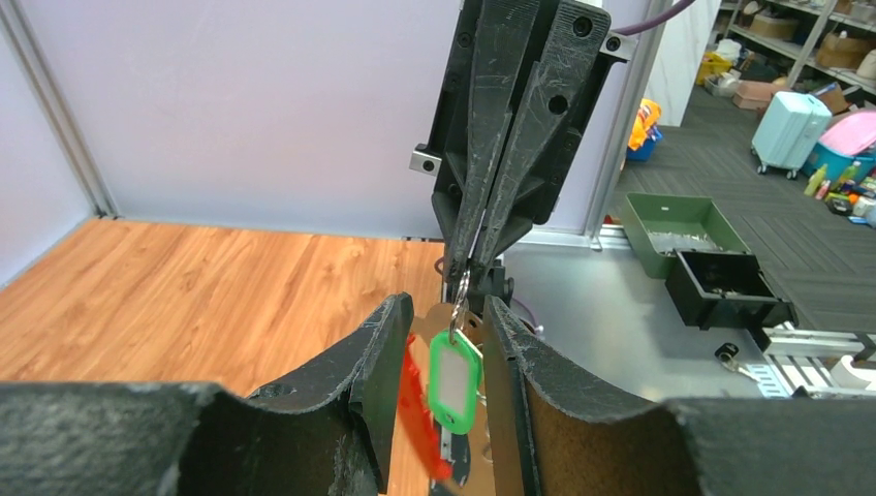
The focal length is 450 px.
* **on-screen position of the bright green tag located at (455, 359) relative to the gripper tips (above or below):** below
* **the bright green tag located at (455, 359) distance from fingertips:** 0.02 m
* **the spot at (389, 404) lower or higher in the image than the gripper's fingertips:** lower
